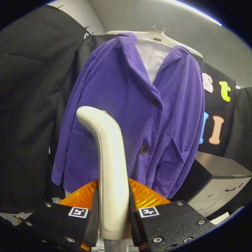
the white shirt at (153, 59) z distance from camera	27.6 centimeters.
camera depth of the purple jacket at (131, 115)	26.0 centimeters.
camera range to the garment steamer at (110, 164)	11.1 centimeters.
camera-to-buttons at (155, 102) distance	25.0 centimeters.
